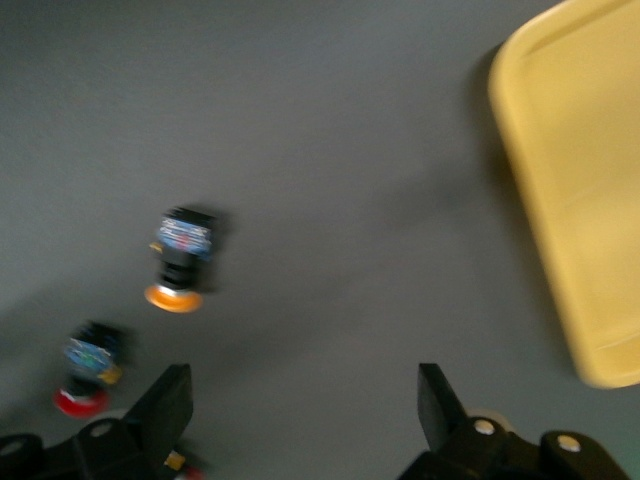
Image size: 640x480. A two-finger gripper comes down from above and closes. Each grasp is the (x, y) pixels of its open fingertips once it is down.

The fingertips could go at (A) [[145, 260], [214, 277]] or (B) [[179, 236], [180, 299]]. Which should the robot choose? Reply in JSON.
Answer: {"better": "A", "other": "too_narrow"}

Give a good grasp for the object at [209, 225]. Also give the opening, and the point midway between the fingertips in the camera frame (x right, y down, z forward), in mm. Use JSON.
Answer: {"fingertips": [[148, 252], [218, 271]], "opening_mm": 60, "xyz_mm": [-117, 17, 327]}

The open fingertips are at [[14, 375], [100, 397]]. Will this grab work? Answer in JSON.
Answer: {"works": false, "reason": "finger_hits_object"}

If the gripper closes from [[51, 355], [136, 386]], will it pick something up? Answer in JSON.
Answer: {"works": true}

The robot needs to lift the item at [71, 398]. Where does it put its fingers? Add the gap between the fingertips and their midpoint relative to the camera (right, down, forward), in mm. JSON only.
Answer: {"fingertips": [[61, 354], [130, 377]], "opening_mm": 64, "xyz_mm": [-212, 117, 360]}

